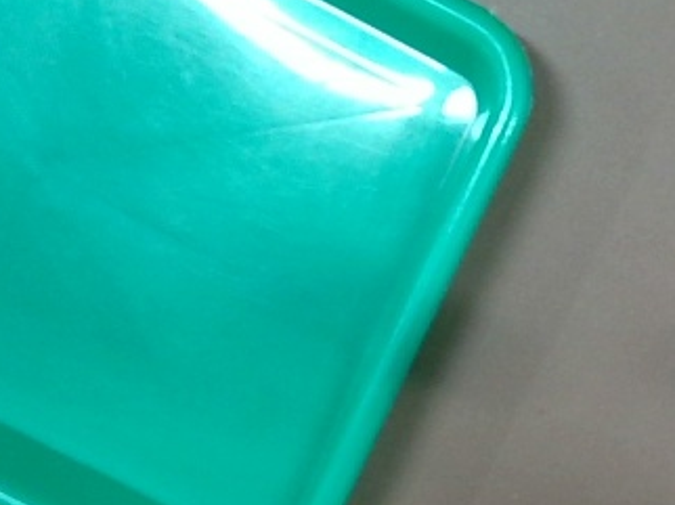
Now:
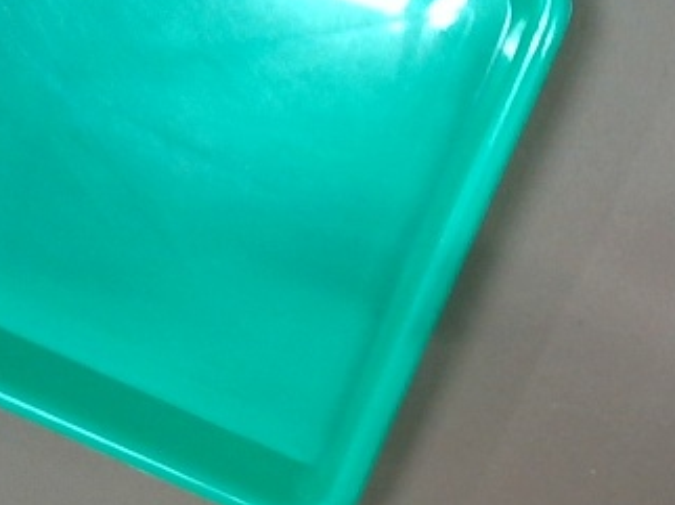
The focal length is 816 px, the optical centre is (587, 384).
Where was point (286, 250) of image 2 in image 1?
[248, 331]
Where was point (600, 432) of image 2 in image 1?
out of view
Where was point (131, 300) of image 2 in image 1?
[91, 377]
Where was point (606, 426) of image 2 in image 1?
out of view
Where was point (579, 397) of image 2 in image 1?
[540, 488]
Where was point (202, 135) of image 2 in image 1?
[172, 216]
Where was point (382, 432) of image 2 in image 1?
out of view
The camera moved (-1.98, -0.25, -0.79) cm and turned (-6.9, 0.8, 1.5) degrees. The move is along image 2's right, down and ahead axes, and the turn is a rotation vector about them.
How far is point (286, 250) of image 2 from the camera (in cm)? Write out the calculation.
Match in image 1: (248, 331)
Lens distortion: small
Corrected for the turn = (248, 331) rotated by (6.9, -0.8, -1.5) degrees = (227, 240)
Disparity in x = 227 - 286 = -59 px
Pixels from centre = 227 - 587 = -360 px
Depth = (focal length * move right - pixels from centre * move ahead) / disparity = (816 * (-1.98) - (-360) * (-0.79)) / (-59) = (-1615.68 - 284.4) / (-59) = -1900.08 / (-59) = 32.2 cm
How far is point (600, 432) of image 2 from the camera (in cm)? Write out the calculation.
Match in image 1: out of view, so can't triangulate
Depth ~ 34.5 cm
